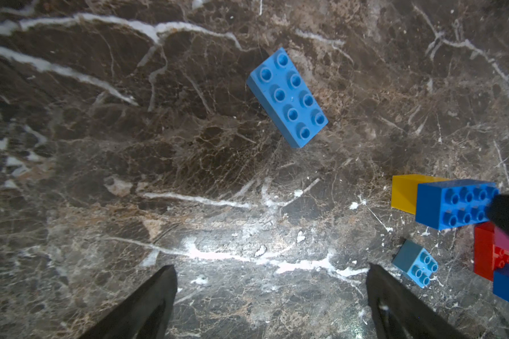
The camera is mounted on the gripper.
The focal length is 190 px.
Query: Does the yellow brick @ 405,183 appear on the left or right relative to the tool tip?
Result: Right.
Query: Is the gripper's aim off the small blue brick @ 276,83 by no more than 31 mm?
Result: No.
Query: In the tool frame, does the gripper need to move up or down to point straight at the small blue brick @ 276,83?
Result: Up.
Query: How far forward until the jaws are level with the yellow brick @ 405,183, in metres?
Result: About 0.101 m.
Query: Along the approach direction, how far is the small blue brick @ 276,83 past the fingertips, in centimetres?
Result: About 8.8 cm.
